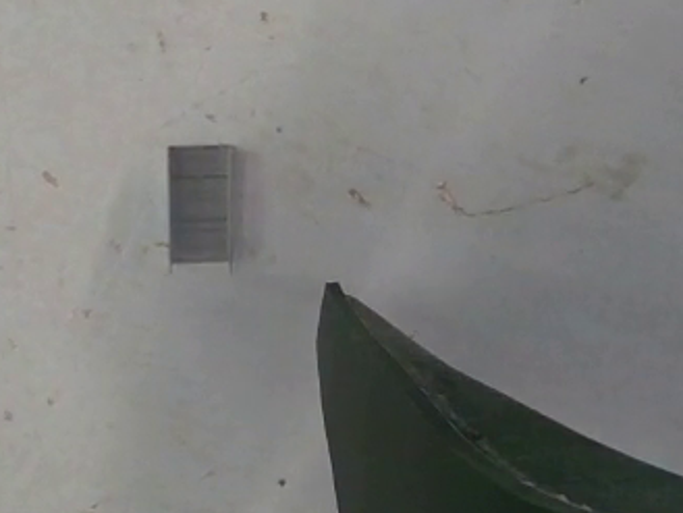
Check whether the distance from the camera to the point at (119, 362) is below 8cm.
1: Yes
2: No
2
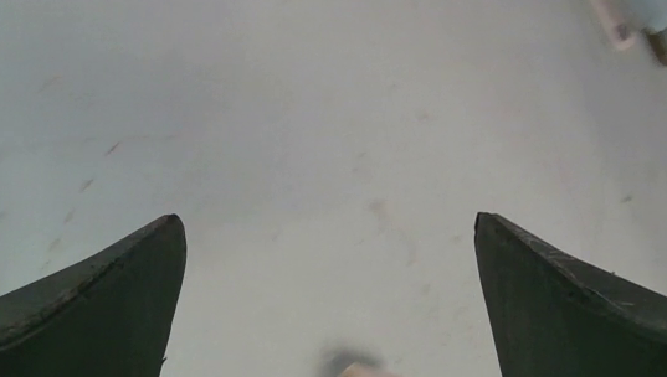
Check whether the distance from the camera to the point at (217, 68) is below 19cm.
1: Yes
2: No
2
